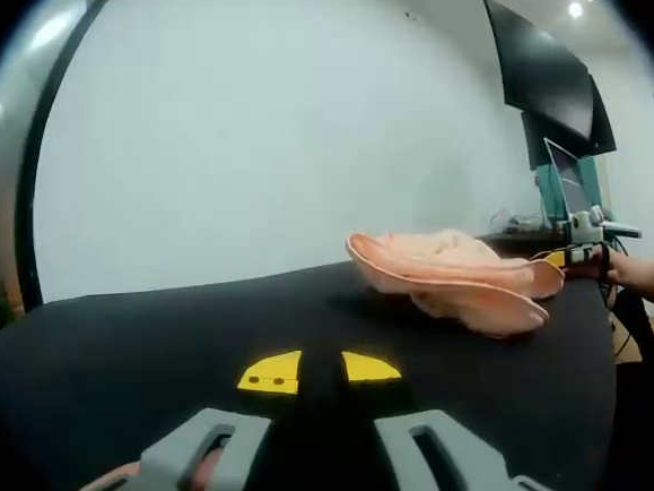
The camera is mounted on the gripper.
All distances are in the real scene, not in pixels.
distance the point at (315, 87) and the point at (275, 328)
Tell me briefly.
Roughly 28.4 in.
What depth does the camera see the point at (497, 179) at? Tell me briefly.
Approximately 49.9 in.
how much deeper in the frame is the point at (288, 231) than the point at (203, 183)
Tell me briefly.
Just about 4.8 in.
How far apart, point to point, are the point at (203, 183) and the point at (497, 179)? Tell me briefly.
Around 65.3 in.
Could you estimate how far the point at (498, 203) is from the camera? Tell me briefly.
Estimated at 50.4 in.
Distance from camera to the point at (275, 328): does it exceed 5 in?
Yep.
